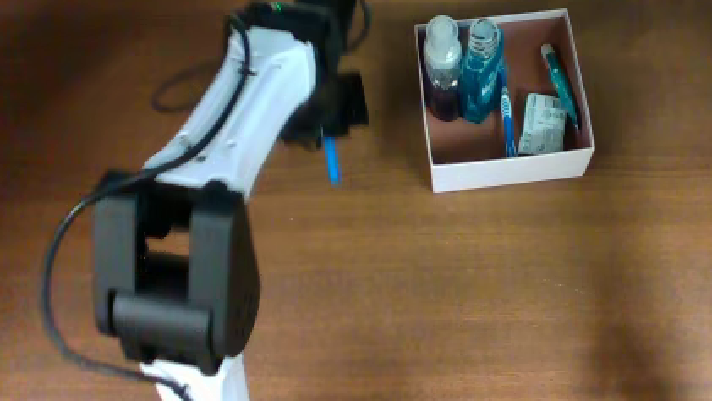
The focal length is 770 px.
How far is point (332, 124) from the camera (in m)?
0.809
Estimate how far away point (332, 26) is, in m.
0.660
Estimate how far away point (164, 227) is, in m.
0.534
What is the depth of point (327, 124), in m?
0.802
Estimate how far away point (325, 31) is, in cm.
65.7
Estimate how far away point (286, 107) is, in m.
0.616
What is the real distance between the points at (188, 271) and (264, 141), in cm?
11.2
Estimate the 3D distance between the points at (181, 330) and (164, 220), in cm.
7.6
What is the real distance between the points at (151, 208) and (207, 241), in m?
0.065
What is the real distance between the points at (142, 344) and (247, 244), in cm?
10.5
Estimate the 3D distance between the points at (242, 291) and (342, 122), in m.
0.322
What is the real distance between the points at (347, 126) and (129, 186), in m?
0.340
